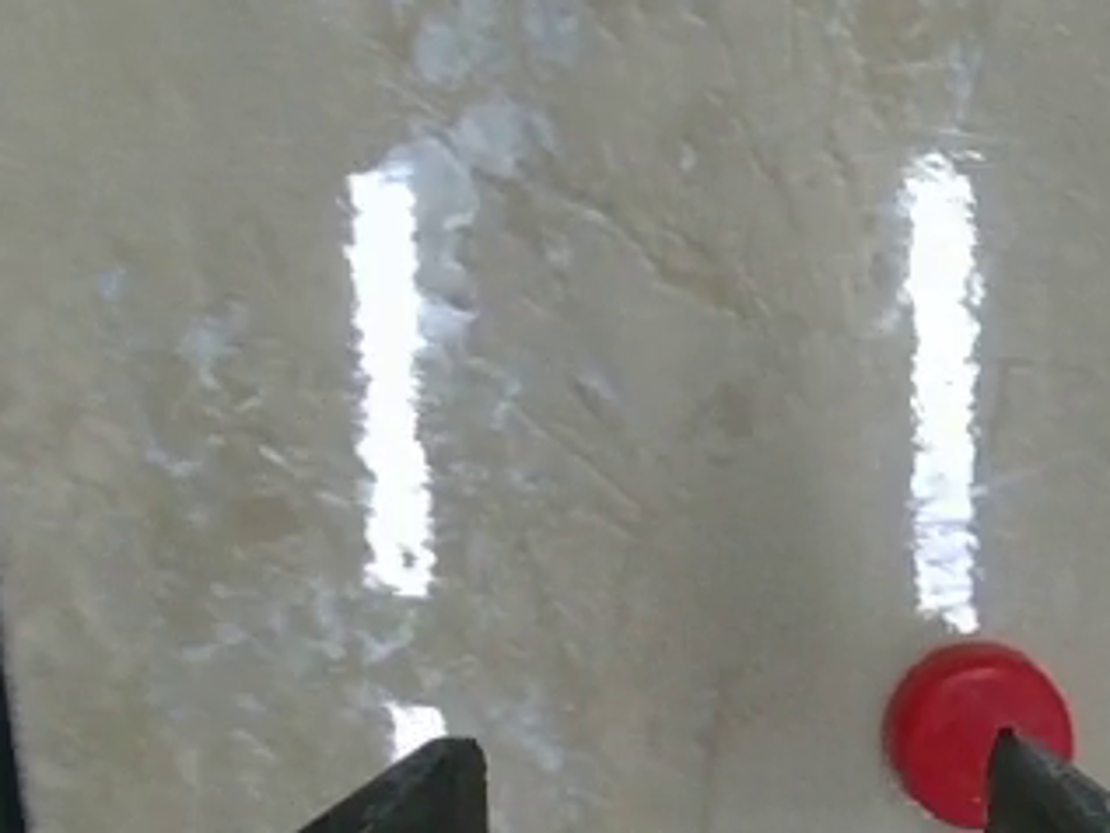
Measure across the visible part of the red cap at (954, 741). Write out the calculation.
Physical size ≈ 3.1 cm
Opposite edges: (905, 783), (1042, 668)
Size in the image = √((1042 − 905)² + (783 − 668)²) = 179 px
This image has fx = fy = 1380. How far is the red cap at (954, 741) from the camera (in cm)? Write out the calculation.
Distance from the camera = focal length × physical size / size in the image = 1380 × 3.1 / 179 = 23.9 cm
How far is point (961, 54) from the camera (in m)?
0.227
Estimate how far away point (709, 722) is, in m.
0.246
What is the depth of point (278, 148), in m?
0.227
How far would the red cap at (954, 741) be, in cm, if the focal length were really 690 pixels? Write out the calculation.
Distance from the camera = focal length × physical size / size in the image = 690 × 3.1 / 179 = 11.9 cm
